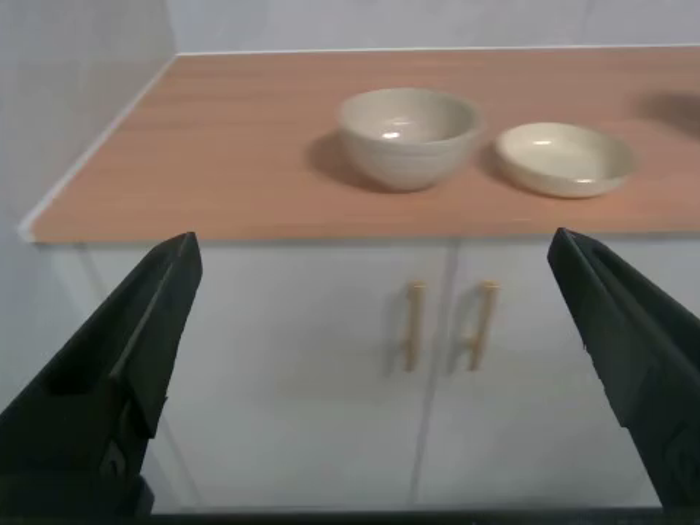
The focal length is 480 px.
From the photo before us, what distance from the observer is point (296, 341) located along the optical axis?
0.566 meters

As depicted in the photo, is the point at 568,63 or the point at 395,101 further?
the point at 568,63

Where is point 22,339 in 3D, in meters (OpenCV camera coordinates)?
(-0.304, 0.071, 0.430)

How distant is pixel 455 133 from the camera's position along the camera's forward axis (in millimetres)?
530

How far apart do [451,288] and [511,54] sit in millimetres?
573

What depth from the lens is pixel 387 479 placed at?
843mm

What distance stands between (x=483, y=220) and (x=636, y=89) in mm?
522

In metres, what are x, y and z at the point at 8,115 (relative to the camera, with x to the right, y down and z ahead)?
(-0.304, -0.130, 0.413)

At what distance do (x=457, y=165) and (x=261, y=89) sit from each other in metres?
0.419

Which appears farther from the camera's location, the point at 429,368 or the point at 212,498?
the point at 212,498

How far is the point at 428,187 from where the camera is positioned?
48.9 cm

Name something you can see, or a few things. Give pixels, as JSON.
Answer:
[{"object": "bowl", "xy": [409, 134]}]

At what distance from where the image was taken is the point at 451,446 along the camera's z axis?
0.756 m

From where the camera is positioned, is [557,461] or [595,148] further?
[557,461]

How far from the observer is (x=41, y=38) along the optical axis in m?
0.455

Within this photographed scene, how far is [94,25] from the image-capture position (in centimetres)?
54.2

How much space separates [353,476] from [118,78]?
0.720m

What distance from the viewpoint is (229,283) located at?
1.640 ft
